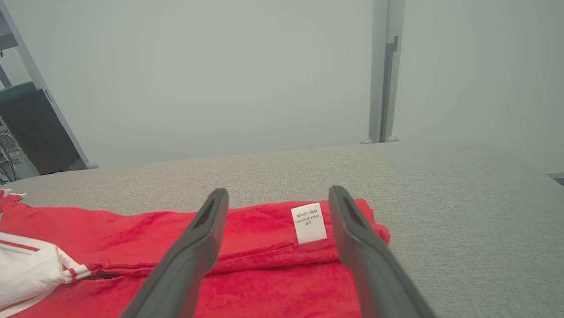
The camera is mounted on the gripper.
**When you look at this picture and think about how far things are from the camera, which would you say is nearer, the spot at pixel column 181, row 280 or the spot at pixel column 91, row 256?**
spot at pixel column 181, row 280

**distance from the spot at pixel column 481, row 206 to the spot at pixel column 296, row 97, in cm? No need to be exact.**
51

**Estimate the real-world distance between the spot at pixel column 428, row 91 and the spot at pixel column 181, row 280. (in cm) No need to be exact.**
74

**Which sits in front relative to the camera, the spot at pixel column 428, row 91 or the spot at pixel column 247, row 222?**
spot at pixel column 247, row 222

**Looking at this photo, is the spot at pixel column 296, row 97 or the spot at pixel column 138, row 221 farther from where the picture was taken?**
spot at pixel column 296, row 97

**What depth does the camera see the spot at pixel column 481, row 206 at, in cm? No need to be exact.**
26

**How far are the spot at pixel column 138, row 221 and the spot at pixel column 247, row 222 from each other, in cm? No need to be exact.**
13

